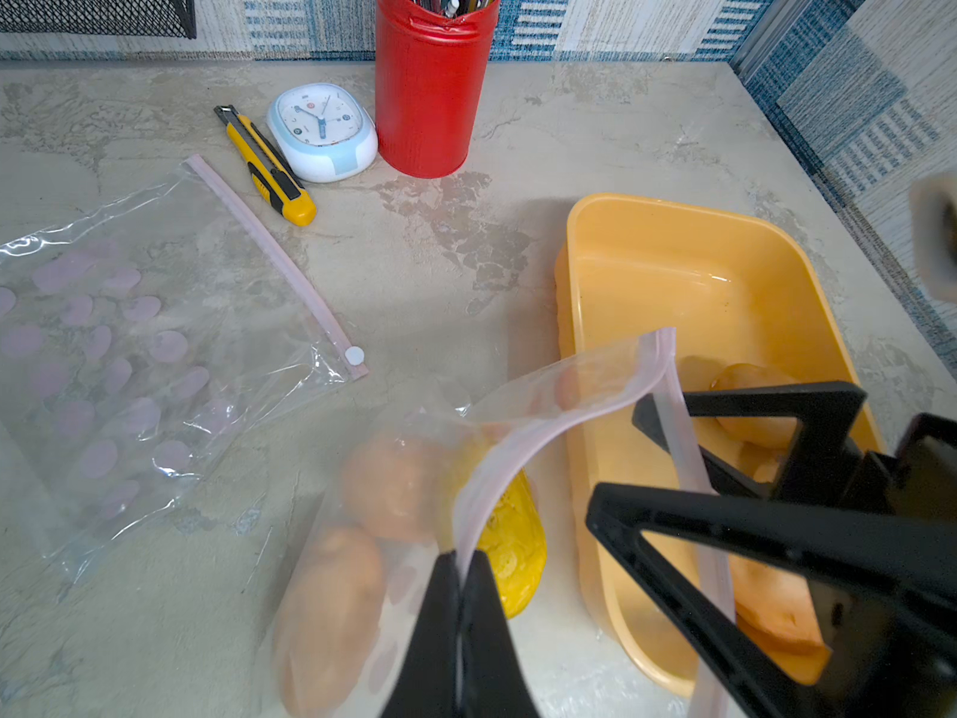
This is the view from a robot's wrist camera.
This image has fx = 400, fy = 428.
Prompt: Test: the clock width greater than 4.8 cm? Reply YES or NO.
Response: YES.

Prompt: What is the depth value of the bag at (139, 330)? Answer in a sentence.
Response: The bag at (139, 330) sits 32.2 cm from the camera.

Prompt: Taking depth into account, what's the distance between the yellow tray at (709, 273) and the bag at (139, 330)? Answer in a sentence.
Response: The yellow tray at (709, 273) and the bag at (139, 330) are 54.7 cm apart.

